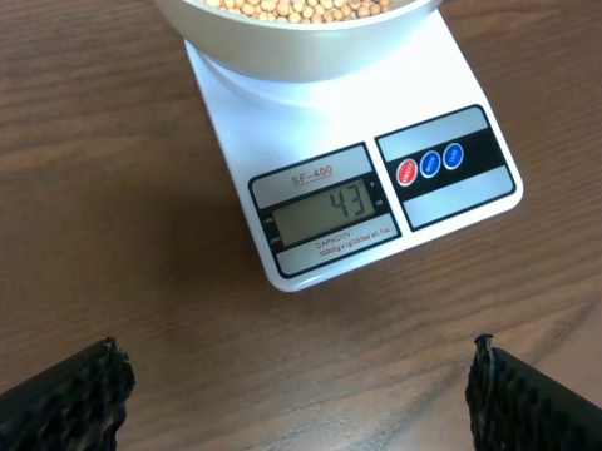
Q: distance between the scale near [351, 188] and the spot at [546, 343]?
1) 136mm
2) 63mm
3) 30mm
1

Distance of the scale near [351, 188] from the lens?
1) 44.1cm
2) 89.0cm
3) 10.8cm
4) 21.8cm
4

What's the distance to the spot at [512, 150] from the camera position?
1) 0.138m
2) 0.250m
2

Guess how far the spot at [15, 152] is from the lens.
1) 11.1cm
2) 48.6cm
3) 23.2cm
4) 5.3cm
3

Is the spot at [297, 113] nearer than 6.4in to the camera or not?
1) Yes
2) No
2

